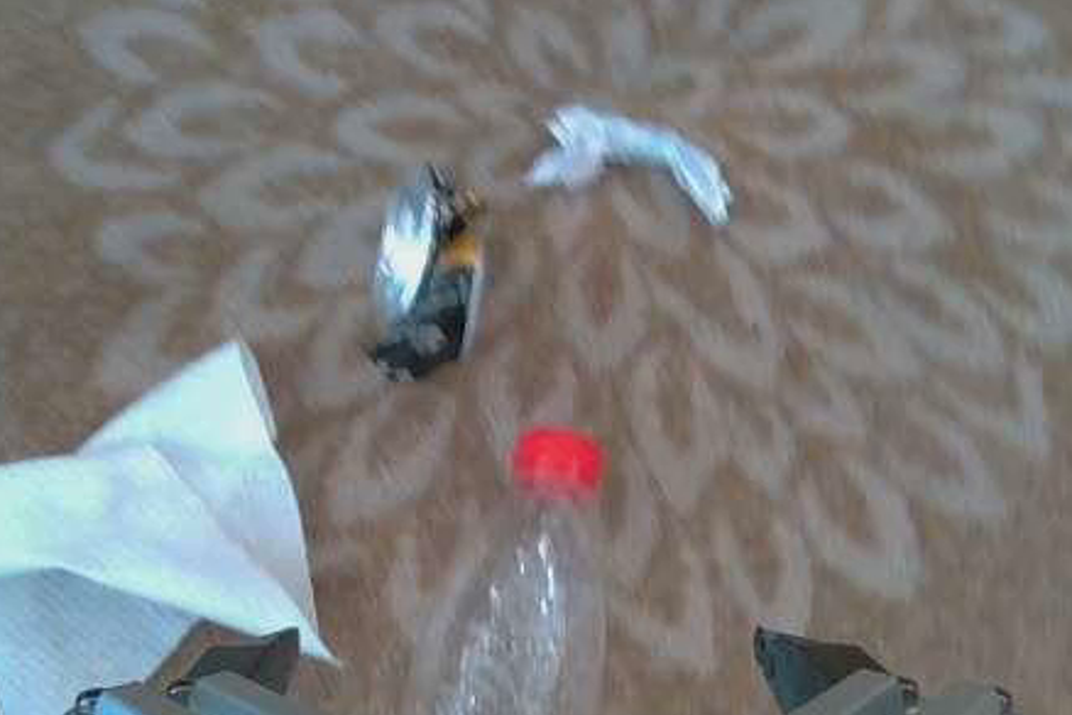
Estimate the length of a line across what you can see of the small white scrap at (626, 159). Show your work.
Real span ≈ 7.4 cm
Endpoints: (554, 144), (728, 182)
Apparent span = √((728 - 554)² + (182 - 144)²) = 178 px
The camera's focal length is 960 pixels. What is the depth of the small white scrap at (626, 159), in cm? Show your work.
Depth = focal length × real span / apparent span = 960 × 7.4 / 178 = 39.9 cm
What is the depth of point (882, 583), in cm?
36.8
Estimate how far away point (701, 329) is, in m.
0.391
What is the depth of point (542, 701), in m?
0.347
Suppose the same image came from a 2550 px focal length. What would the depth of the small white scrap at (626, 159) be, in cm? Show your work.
Depth = focal length × real span / apparent span = 2550 × 7.4 / 178 = 106.0 cm
